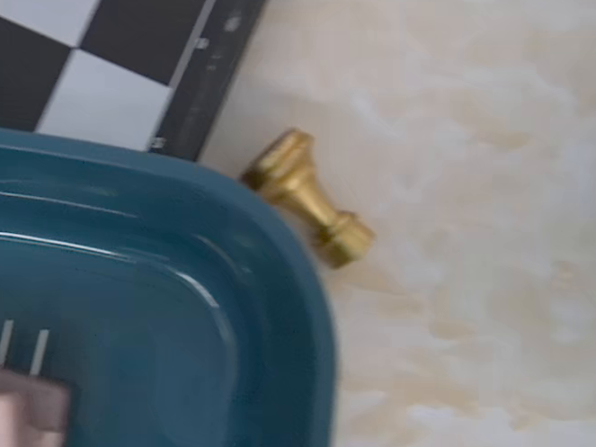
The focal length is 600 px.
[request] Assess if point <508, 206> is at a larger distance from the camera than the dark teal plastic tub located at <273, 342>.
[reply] Yes
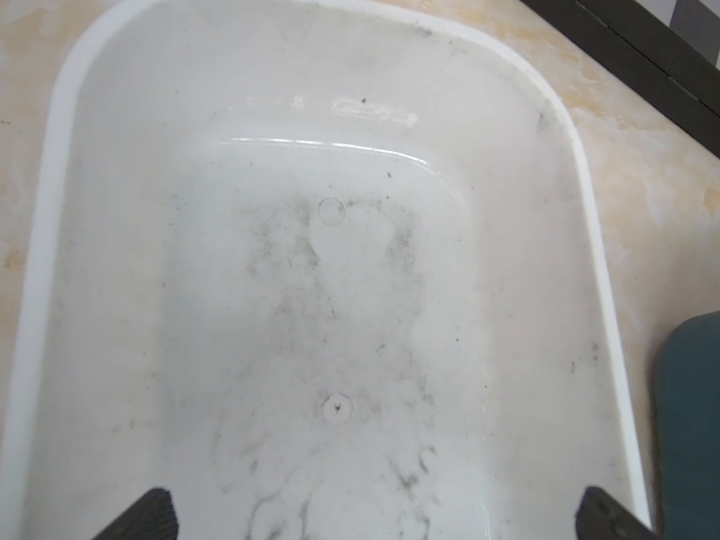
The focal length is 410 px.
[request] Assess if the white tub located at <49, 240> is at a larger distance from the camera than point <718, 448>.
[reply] No
